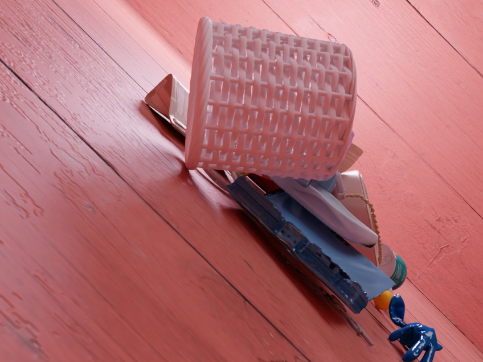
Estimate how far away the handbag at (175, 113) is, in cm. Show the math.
Edge pixels: (156, 85), (236, 179)
Actual span parallel to the image plane: about 19.3 cm
Span in the image = sqrt((236 - 156)^2 + (179 - 85)^2) = 123 px
Focal length: about 520 px
Distance from the camera = focal length * actual span / span in the image = 520 * 19.3 / 123 = 81.6 cm
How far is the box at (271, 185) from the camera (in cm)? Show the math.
Edge pixels: (260, 190), (362, 151)
Actual span parallel to the image plane: about 19.3 cm
Span in the image = sqrt((362 - 260)^2 + (190 - 151)^2) = 109 px
Distance from the camera = focal length * actual span / span in the image = 520 * 19.3 / 109 = 92.1 cm
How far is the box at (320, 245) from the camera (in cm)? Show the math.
Edge pixels: (238, 177), (373, 298)
Actual span parallel to the image plane: about 25.1 cm
Span in the image = sqrt((373 - 238)^2 + (298 - 177)^2) = 181 px
Distance from the camera = focal length * actual span / span in the image = 520 * 25.1 / 181 = 72.1 cm
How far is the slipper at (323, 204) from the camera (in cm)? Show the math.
Edge pixels: (290, 177), (373, 246)
Actual span parallel to the image plane: about 16.7 cm
Span in the image = sqrt((373 - 290)^2 + (246 - 177)^2) = 108 px
Distance from the camera = focal length * actual span / span in the image = 520 * 16.7 / 108 = 80.4 cm
